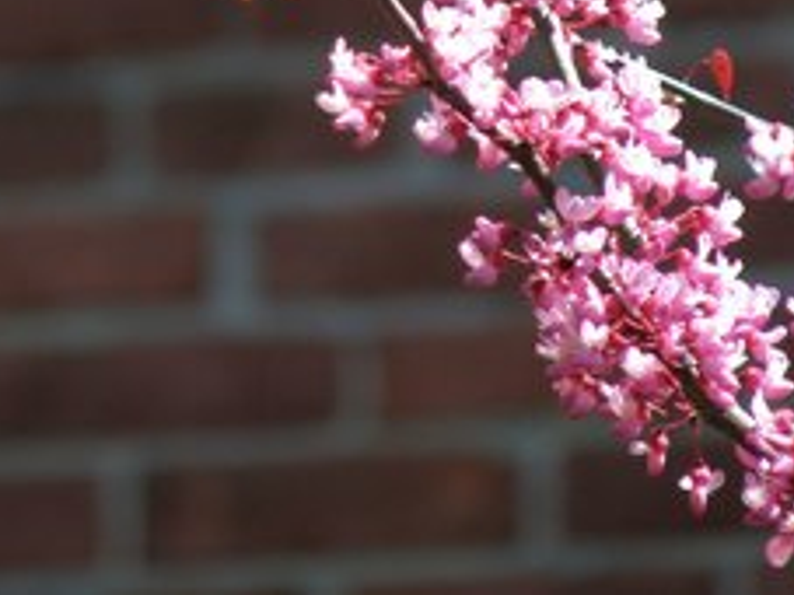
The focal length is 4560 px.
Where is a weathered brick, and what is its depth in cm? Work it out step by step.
Location: (330, 505)
Endpoints: (148, 516), (512, 495)
Span in pixels = sqrt((512 - 148)^2 + (516 - 495)^2) = 365 px
Real span ≈ 19.7 cm
Distance = focal length * real span / span in pixels = 4560 * 19.7 / 365 = 246.1 cm
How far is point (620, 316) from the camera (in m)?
1.56
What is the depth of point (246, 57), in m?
2.49
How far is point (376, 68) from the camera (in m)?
1.59
